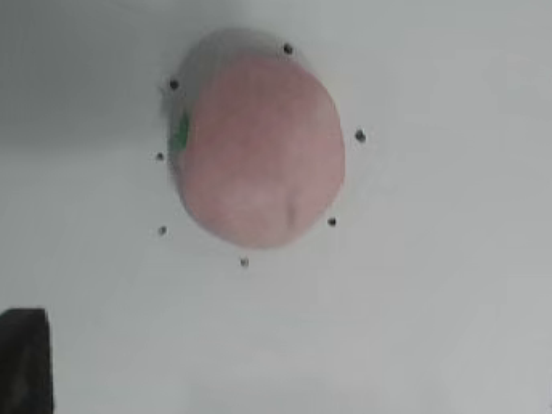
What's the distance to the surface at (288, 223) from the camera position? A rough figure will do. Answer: Looks like 0.28 meters.
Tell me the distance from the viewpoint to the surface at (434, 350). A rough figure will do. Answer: The depth is 0.31 meters.
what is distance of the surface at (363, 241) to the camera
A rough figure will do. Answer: Roughly 0.31 meters.
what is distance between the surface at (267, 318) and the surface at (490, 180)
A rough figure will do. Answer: Somewhere around 0.10 meters.
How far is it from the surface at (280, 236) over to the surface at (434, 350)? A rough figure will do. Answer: Roughly 0.08 meters in a straight line.
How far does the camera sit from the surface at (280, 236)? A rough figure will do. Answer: 0.29 meters, roughly.
